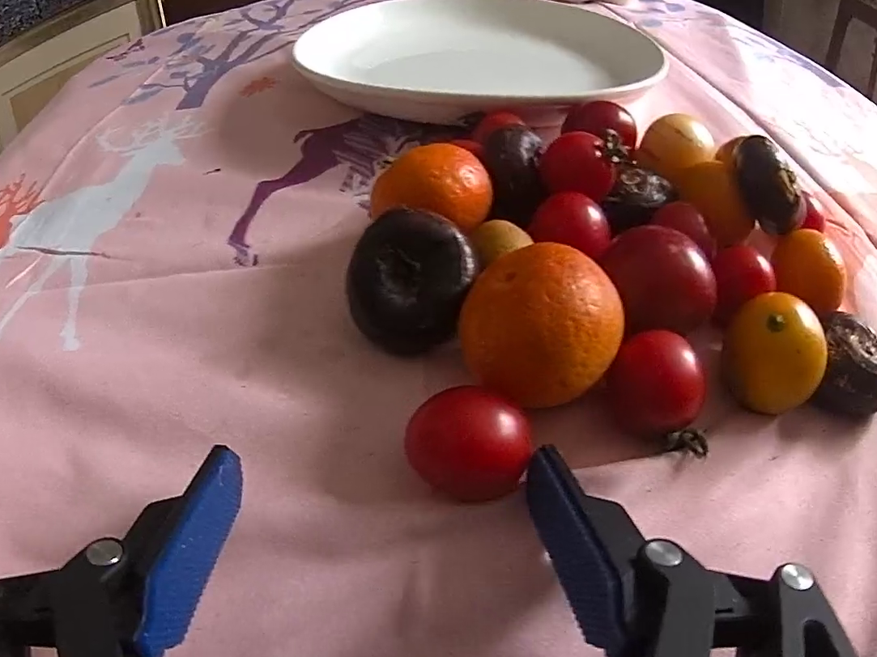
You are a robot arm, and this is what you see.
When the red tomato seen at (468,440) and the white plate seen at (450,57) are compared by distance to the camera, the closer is the red tomato.
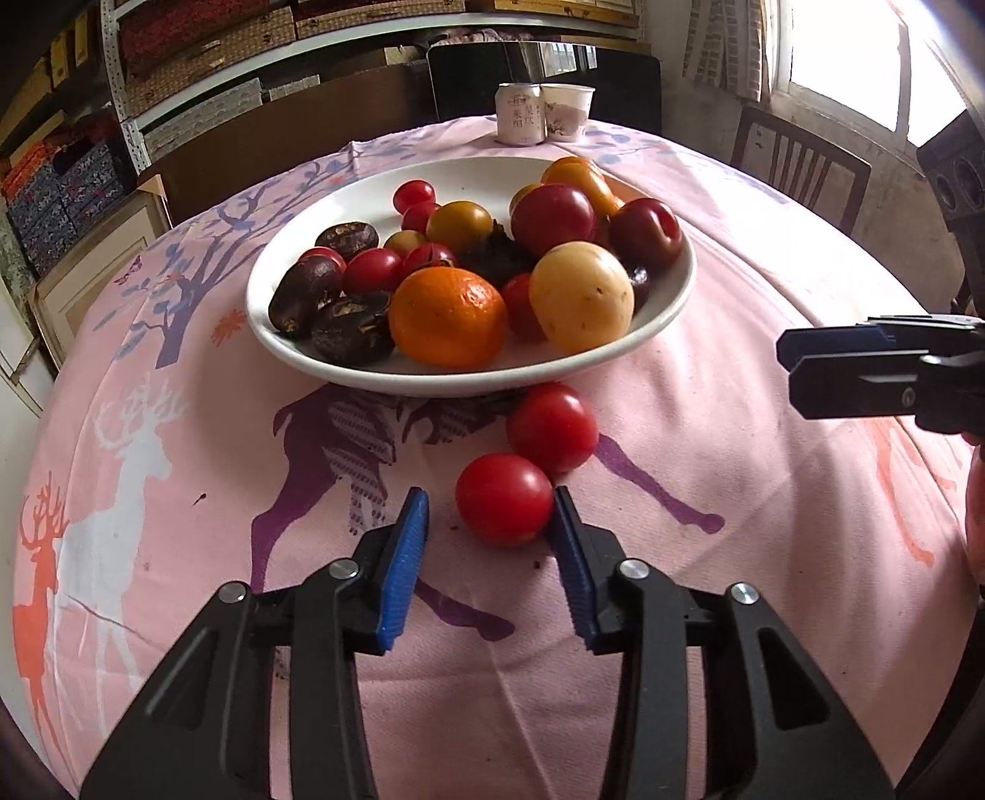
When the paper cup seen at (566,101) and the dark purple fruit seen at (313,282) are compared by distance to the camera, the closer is the dark purple fruit.
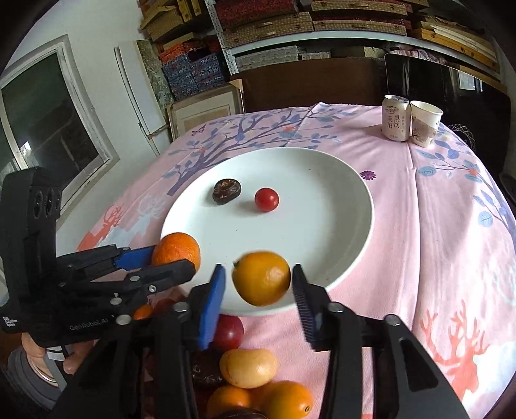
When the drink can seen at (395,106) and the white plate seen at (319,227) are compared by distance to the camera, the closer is the white plate.
